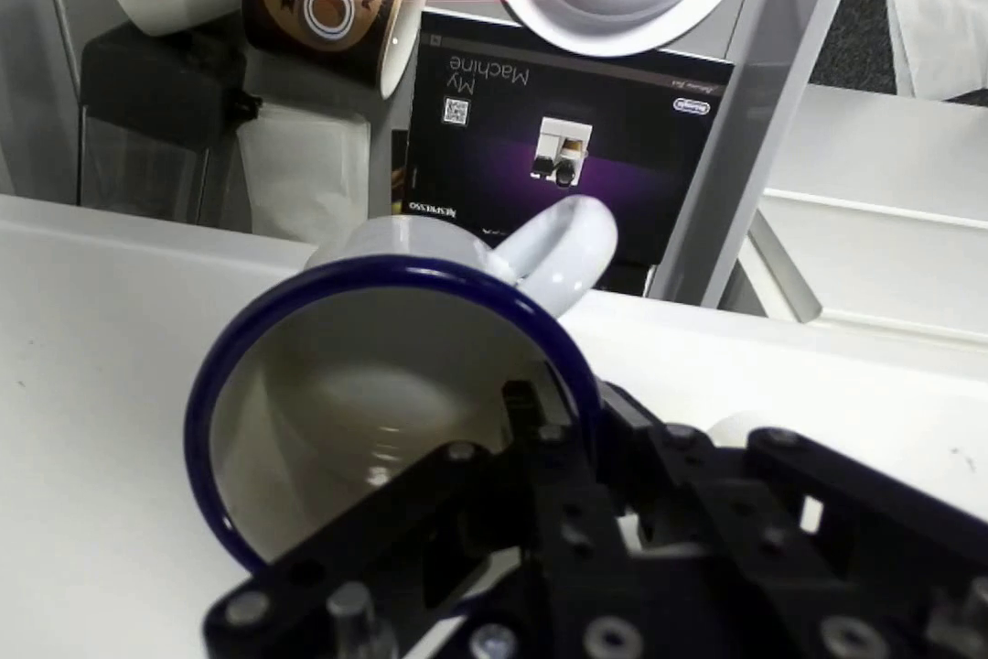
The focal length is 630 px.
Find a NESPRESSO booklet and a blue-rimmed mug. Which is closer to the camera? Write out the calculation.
NESPRESSO booklet: pixel (545, 122), depth ~ 44.8 cm
Blue-rimmed mug: pixel (359, 367), depth ~ 19.7 cm
Compare the depths: 19.7 < 44.8
Closer: blue-rimmed mug
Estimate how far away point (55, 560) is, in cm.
51.6
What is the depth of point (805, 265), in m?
0.400
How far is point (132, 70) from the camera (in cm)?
40.3
